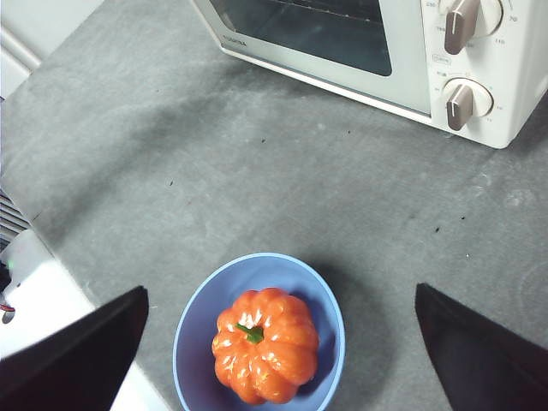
gap between jaw tips and the blue bowl located at (327, 365)?
Measured at the fingertips, my distance to the blue bowl located at (327, 365) is 20.0 centimeters.
